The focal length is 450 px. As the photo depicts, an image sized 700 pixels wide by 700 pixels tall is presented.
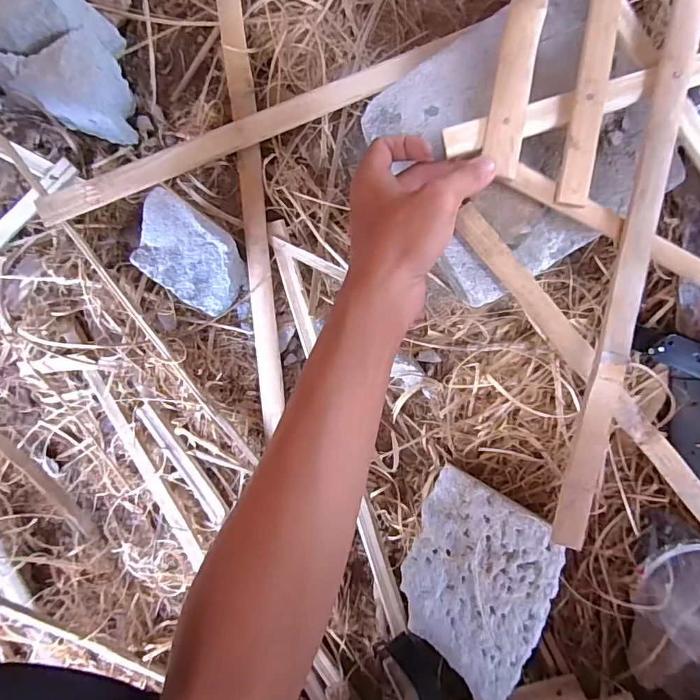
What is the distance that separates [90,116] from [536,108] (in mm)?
397

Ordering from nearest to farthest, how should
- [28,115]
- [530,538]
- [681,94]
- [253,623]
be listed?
[253,623]
[681,94]
[530,538]
[28,115]

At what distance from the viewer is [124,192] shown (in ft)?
1.37

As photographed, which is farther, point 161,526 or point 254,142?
point 161,526

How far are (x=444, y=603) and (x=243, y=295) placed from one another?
337 millimetres

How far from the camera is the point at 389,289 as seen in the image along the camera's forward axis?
0.889ft

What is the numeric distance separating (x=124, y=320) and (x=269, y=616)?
1.049 ft

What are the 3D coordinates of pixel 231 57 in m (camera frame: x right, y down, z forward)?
(-0.114, -0.281, 0.416)

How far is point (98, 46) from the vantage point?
0.40 metres

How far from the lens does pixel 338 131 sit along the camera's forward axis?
44.2 cm

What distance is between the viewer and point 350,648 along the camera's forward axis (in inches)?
19.02

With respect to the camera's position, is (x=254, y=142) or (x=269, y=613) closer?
(x=269, y=613)

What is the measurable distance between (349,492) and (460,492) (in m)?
0.17

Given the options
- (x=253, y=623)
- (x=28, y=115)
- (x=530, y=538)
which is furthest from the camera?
(x=28, y=115)

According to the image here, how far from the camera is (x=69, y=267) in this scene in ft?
1.45

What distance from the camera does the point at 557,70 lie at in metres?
0.34

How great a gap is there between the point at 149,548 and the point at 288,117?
465mm

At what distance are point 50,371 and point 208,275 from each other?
19.9cm

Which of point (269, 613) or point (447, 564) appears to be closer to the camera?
point (269, 613)

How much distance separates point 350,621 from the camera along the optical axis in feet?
1.59

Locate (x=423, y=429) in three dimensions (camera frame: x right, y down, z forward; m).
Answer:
(0.076, 0.081, 0.476)

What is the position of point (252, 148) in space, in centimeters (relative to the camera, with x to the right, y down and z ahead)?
(-9.4, -19.6, 42.7)

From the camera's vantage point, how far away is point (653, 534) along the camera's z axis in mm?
431
